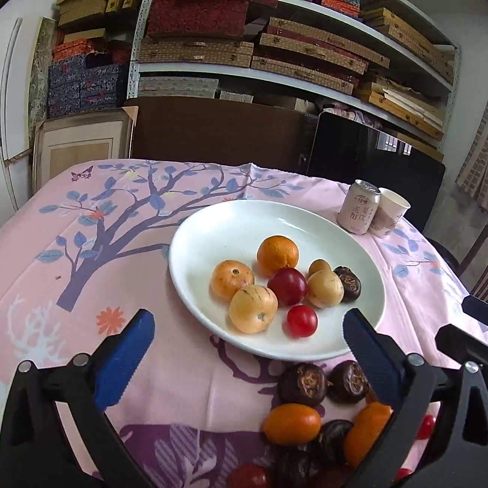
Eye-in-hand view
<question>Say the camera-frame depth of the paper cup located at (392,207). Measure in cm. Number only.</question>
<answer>35.9</answer>
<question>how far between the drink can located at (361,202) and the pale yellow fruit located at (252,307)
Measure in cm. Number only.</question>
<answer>29.4</answer>
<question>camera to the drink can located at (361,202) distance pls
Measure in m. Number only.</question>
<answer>0.364</answer>
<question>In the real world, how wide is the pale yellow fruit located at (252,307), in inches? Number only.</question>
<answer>1.6</answer>
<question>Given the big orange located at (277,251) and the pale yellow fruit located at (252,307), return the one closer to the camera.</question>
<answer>pale yellow fruit</answer>
